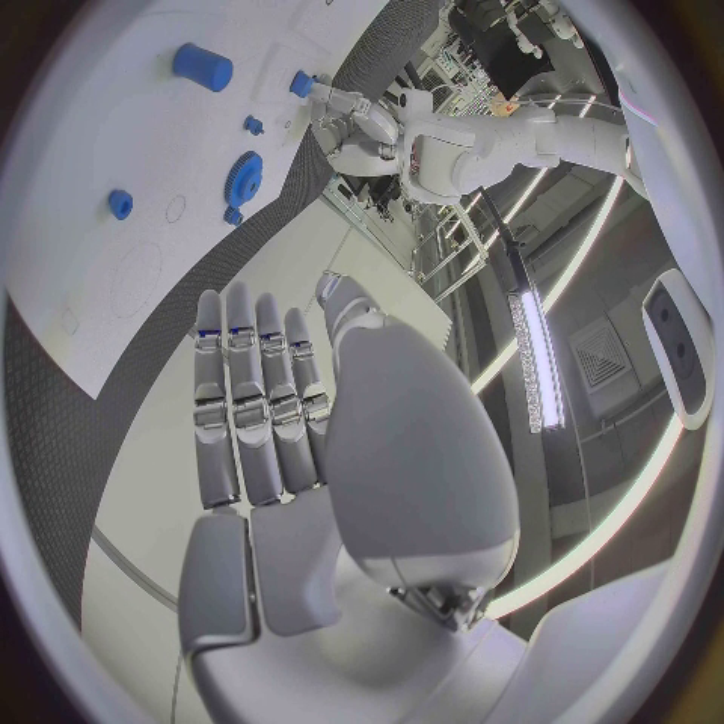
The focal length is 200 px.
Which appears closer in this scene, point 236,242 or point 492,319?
point 236,242

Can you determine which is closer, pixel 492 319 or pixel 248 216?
pixel 248 216

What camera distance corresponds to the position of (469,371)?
200.4 centimetres

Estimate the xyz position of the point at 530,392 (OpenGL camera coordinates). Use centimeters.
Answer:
(53.3, -7.8, -47.8)

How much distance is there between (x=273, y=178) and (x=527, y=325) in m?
0.749

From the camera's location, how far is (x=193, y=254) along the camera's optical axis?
197mm

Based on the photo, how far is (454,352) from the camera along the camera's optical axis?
6.739 ft

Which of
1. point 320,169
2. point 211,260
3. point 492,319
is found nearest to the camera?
point 211,260

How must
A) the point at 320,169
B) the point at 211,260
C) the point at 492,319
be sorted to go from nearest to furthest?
the point at 211,260
the point at 320,169
the point at 492,319

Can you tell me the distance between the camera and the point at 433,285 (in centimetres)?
228.8

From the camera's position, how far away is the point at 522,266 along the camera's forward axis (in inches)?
20.37

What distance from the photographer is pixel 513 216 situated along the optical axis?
88.85 inches

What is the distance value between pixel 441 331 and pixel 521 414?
1042mm

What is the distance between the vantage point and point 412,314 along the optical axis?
3.993 feet

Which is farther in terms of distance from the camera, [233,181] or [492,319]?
[492,319]

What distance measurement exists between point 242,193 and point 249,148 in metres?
0.046

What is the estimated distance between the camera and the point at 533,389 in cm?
47.3

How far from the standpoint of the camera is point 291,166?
1.020 feet

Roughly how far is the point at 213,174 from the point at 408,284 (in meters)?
1.183

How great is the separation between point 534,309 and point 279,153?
0.755m

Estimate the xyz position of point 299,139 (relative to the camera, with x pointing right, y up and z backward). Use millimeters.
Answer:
(-91, 293, -253)

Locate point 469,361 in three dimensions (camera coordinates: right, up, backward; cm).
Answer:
(128.1, -0.4, -204.8)

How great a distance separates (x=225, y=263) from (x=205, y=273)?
0.195 feet
